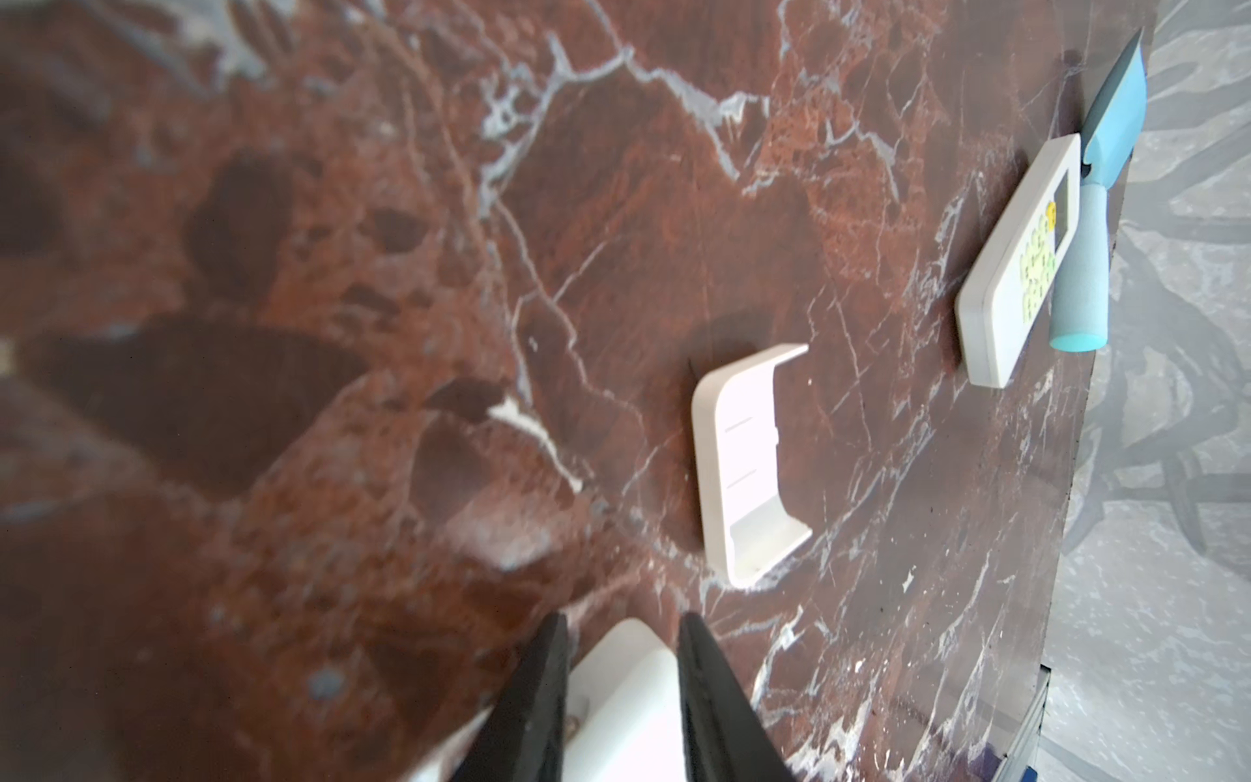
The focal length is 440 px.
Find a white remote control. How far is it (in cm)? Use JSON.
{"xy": [1005, 289], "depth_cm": 19.4}
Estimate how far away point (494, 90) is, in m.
0.074
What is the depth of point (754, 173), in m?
0.114
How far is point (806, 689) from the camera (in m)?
0.172
